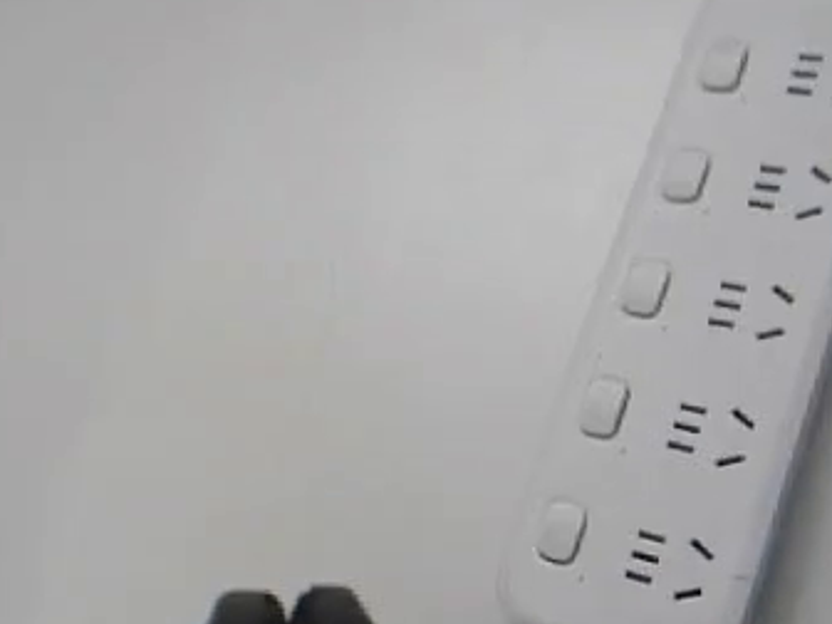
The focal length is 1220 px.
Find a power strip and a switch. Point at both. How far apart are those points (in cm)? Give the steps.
Power strip: at (645, 538), depth ≈ 36.3 cm
Switch: at (607, 397), depth ≈ 38.2 cm
Gap in the image plane ≈ 4.2 cm
Depth gap = 38.2 − 36.3 = 1.9 cm
Straight-line distance = √(gap in the image plane² + depth gap²) = √(4.2² + 1.9²) = 4.6 cm
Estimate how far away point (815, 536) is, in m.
0.371
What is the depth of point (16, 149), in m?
0.569
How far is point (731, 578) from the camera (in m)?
0.350
